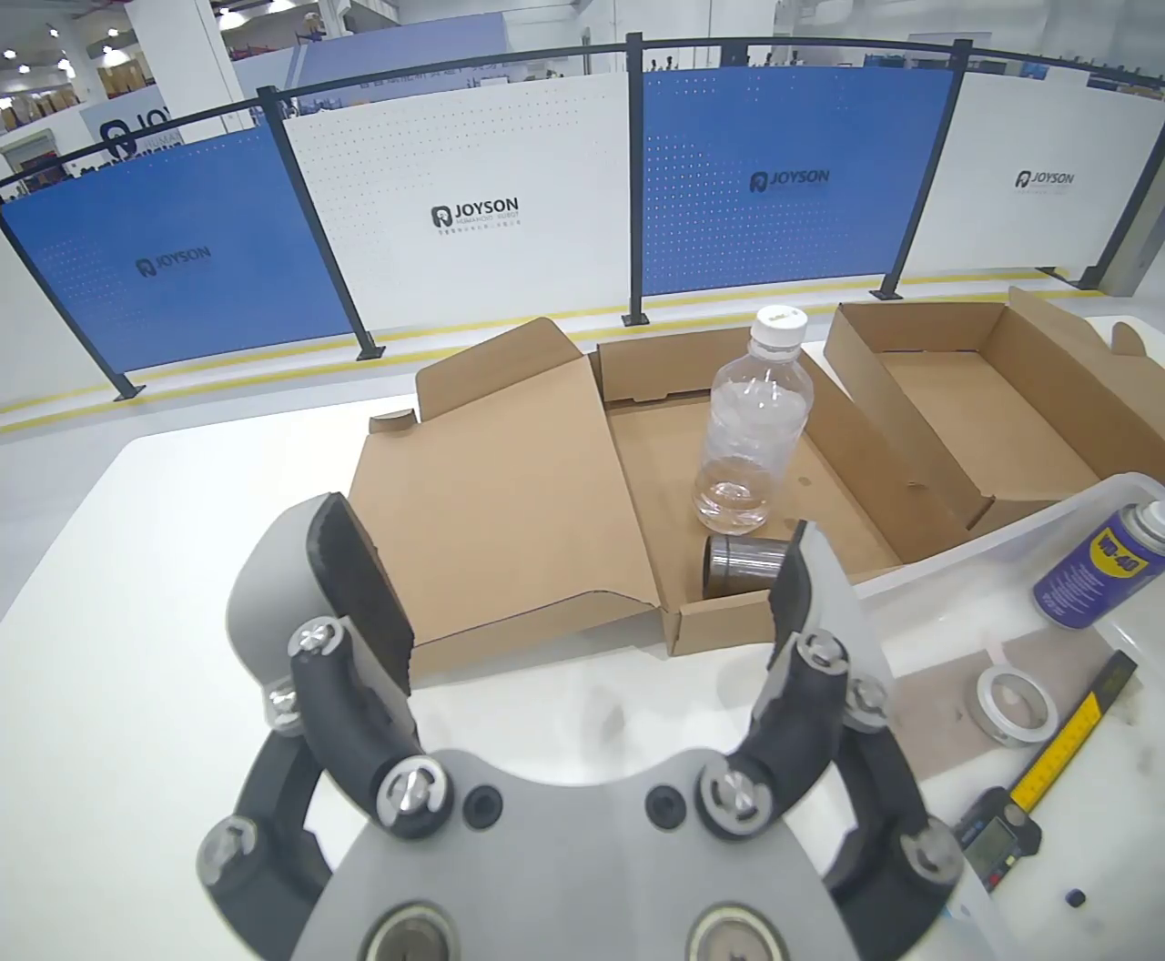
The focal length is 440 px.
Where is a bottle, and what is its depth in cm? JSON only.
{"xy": [762, 395], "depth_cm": 27.8}
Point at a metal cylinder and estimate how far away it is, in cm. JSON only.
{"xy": [738, 565], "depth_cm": 29.6}
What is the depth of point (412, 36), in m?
1.75
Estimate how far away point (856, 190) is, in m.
1.95
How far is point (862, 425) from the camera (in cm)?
37.2
